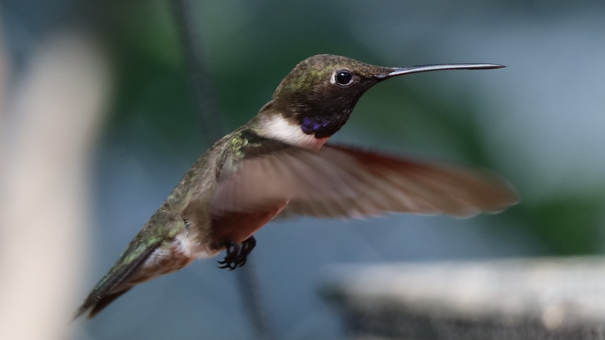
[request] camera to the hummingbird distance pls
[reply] 175 mm
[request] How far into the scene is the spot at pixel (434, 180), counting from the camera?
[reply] 182 mm
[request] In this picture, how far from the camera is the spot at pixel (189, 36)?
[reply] 159 mm
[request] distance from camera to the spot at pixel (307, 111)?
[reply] 188 mm
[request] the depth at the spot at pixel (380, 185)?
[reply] 184 mm
